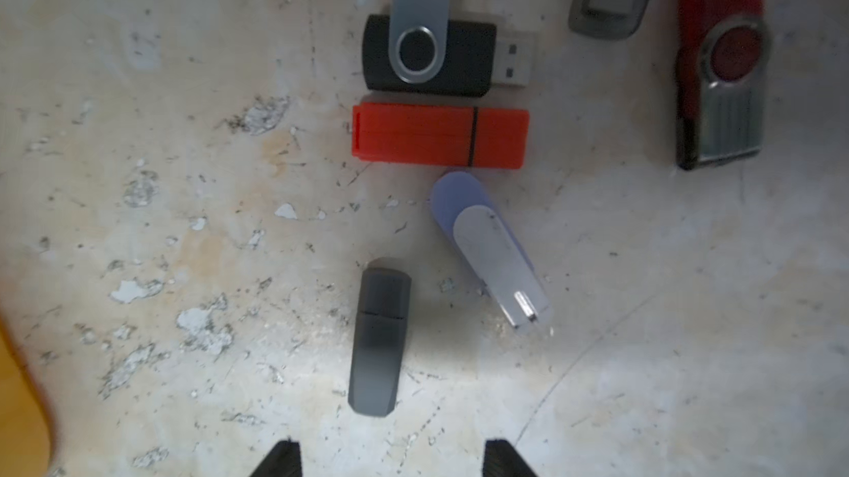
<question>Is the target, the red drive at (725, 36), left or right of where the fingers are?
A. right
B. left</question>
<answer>A.</answer>
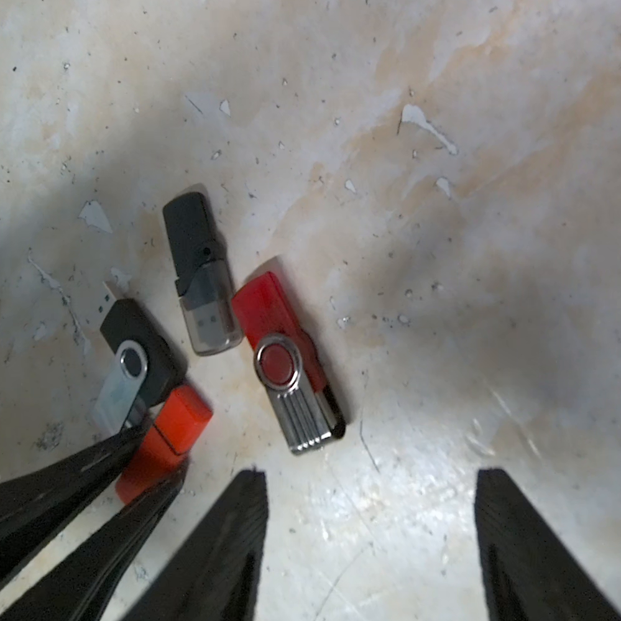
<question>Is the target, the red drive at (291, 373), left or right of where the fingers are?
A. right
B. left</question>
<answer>B.</answer>
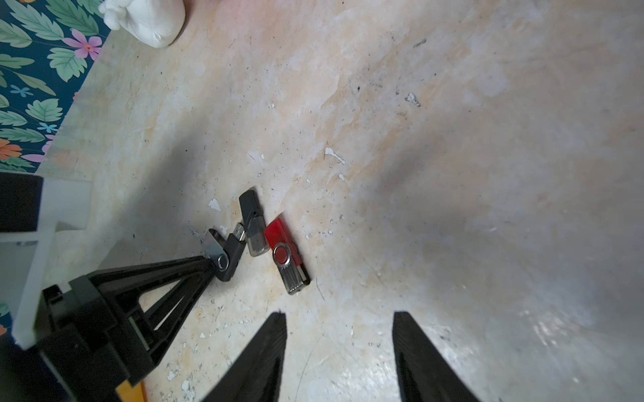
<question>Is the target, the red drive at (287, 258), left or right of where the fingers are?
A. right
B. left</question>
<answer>B.</answer>
